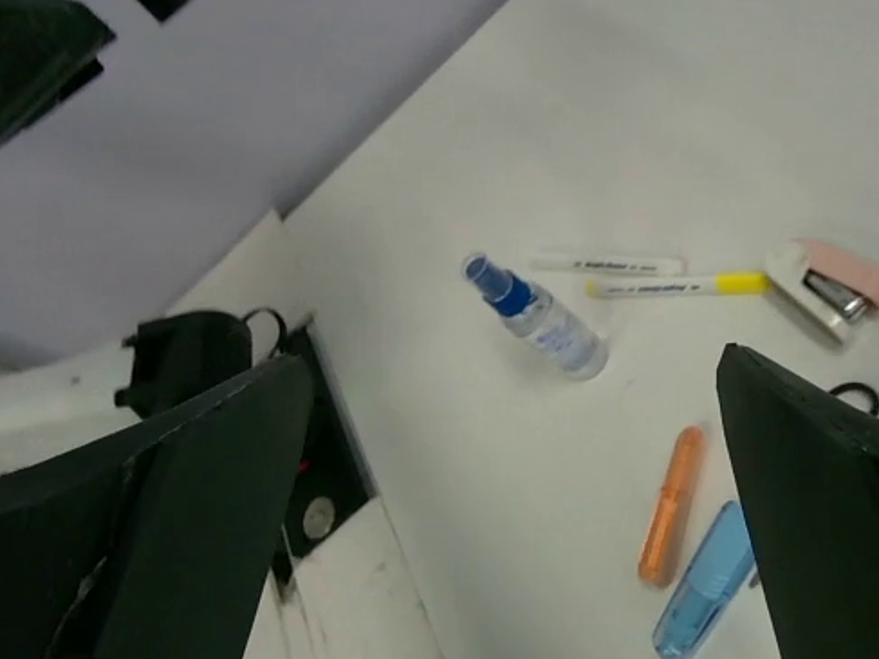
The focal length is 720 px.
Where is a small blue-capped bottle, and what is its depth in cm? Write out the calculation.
Position in the image: (524, 304)
Edge pixels: (516, 336), (550, 294)
Size in pixels = sqrt((550 - 516)**2 + (336 - 294)**2) = 54 px
True size ~ 3.1 cm
Depth = focal length * true size / size in pixels = 720 * 3.1 / 54 = 41.3 cm
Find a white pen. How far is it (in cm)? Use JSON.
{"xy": [625, 266], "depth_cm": 48.0}
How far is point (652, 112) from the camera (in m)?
0.541
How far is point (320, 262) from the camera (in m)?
0.676
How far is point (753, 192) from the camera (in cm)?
46.0
